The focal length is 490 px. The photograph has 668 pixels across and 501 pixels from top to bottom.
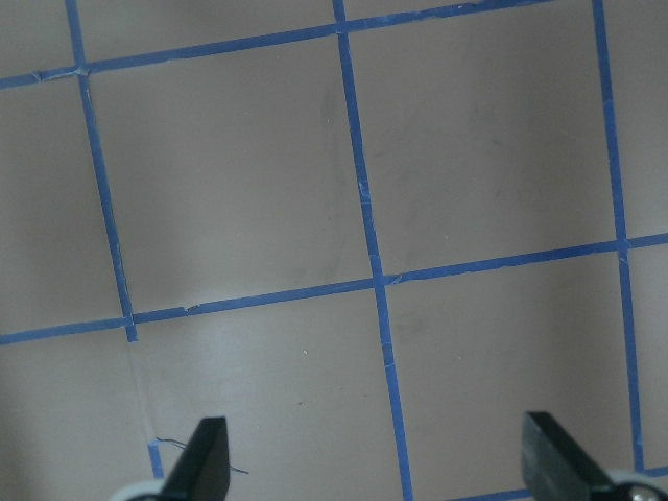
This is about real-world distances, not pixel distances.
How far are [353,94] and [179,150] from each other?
0.17 meters

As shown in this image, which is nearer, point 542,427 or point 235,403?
point 542,427

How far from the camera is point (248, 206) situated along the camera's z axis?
18.17 inches

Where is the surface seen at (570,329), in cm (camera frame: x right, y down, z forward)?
(23.0, 7.7, 47.6)

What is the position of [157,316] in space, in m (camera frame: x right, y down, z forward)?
(-0.174, 0.064, 0.473)

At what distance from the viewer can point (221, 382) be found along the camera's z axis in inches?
18.91

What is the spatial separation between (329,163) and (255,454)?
0.30m

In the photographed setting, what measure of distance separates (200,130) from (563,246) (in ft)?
1.19

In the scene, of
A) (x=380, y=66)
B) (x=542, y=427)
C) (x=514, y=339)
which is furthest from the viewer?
(x=514, y=339)

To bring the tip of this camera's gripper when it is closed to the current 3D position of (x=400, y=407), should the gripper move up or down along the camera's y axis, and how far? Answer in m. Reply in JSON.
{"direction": "down", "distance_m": 0.099}

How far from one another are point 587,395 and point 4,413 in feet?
1.91

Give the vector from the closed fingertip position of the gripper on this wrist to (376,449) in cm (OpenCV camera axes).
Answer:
(2.9, 14.3, 32.9)

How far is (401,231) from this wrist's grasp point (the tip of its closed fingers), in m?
0.32

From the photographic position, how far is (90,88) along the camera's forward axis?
0.45 meters

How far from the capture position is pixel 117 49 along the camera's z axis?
0.45 m

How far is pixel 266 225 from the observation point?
18.26 inches

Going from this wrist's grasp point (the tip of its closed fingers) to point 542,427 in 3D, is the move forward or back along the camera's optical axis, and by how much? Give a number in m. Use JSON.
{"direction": "back", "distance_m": 0.028}

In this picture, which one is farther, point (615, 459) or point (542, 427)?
point (615, 459)

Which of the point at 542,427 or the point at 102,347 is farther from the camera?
the point at 102,347

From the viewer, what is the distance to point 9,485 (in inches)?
19.33

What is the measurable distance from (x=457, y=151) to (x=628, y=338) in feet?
0.83

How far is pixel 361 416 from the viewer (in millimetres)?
485

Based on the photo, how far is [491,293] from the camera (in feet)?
1.55

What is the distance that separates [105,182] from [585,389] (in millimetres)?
509

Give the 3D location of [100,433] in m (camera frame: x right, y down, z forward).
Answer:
(-0.236, 0.184, 0.485)

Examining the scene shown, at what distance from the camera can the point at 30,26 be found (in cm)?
44.2

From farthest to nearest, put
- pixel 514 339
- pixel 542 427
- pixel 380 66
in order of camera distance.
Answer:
pixel 514 339
pixel 380 66
pixel 542 427
